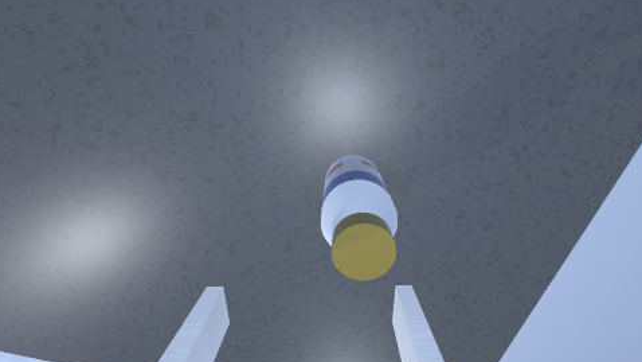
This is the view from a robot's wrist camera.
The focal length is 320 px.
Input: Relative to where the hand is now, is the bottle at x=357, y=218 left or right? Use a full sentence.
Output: Relative to the gripper, the bottle at x=357, y=218 is on the right.
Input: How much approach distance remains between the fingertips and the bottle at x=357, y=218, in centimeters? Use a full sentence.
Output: The along-axis distance from the fingertips to the bottle at x=357, y=218 works out to 2.8 cm.
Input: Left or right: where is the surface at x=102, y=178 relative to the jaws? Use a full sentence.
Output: Relative to my fingers, the surface at x=102, y=178 is on my left.
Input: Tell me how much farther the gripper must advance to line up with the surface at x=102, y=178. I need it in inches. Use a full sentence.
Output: The approach-axis offset between the TCP and the surface at x=102, y=178 is 5.3 in.
